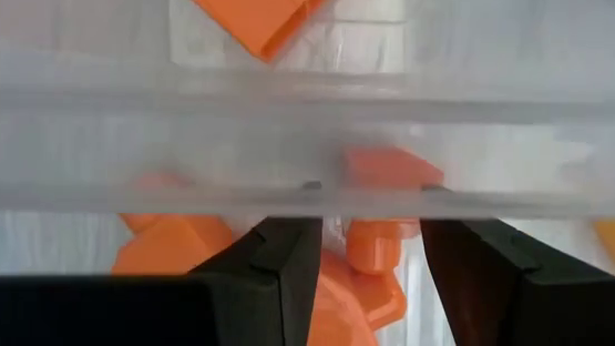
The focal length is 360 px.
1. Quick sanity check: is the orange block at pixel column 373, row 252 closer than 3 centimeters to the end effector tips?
Nope
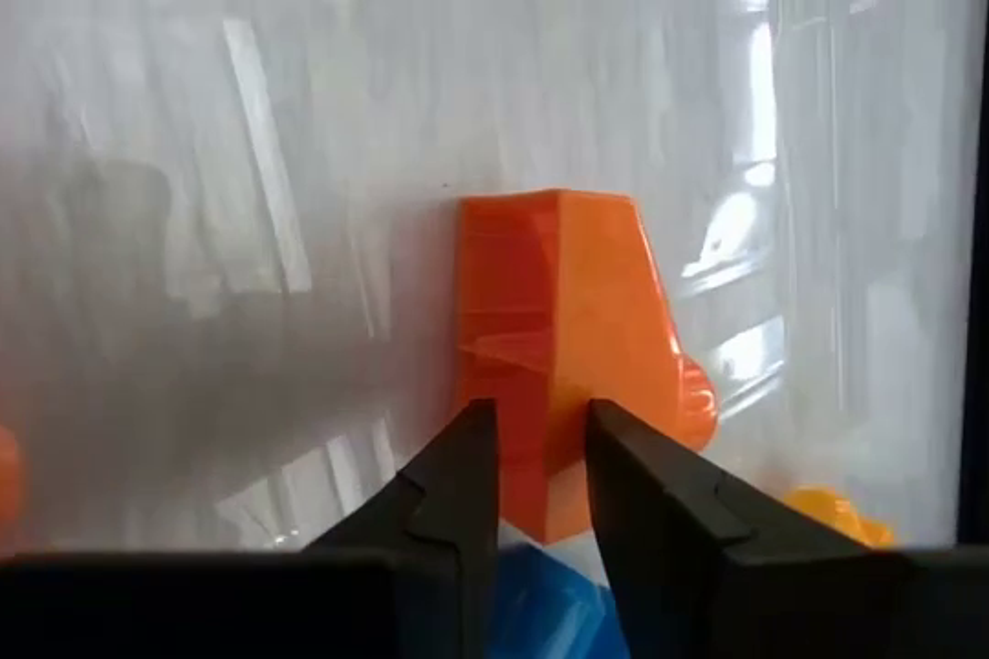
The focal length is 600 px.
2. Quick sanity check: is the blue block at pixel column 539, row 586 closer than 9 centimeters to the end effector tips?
Yep
